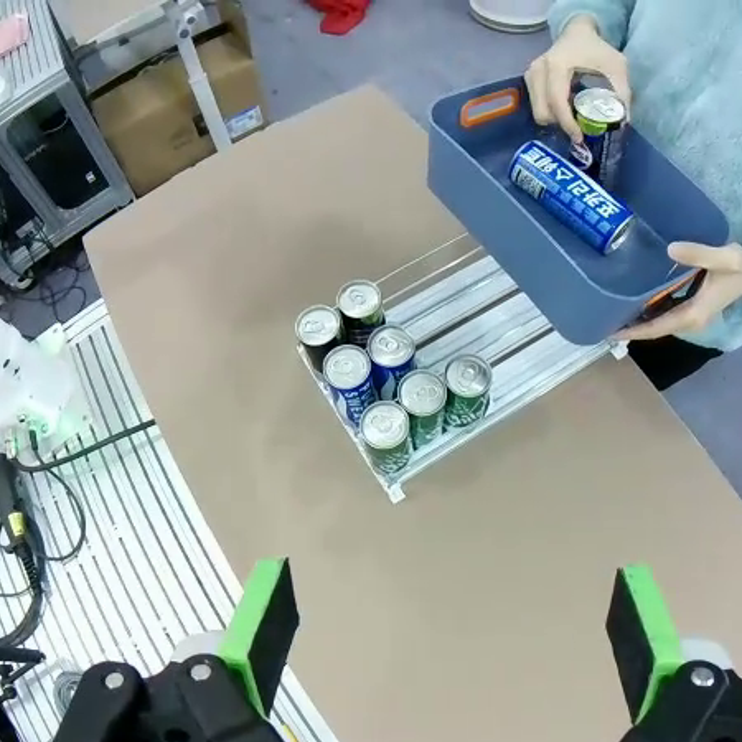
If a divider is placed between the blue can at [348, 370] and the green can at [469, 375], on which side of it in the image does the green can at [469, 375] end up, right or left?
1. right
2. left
1
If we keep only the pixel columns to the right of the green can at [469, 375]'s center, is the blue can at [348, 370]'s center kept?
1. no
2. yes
1
